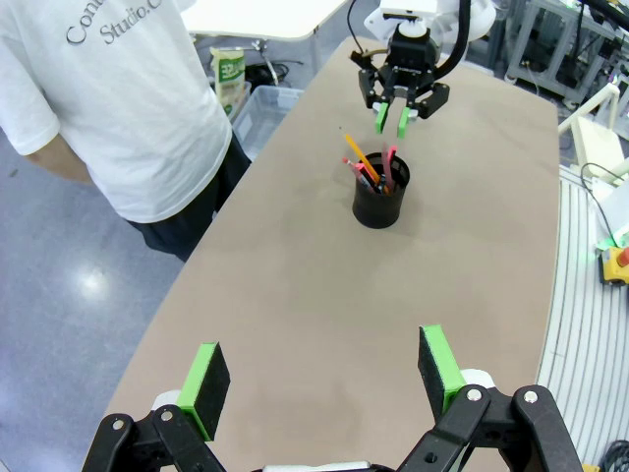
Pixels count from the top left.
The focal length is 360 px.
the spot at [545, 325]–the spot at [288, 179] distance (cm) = 52.5
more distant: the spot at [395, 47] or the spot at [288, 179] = spot at [288, 179]
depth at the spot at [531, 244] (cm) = 56.7
